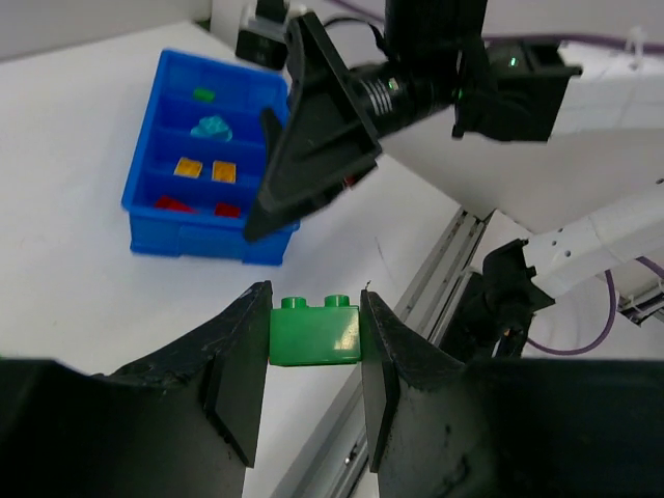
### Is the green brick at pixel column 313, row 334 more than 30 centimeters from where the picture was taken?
No

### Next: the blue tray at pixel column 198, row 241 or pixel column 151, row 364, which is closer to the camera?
pixel column 151, row 364

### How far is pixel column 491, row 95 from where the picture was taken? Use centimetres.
29.6

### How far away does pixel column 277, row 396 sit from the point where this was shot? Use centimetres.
44.4

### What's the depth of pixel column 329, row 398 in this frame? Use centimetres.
46.1

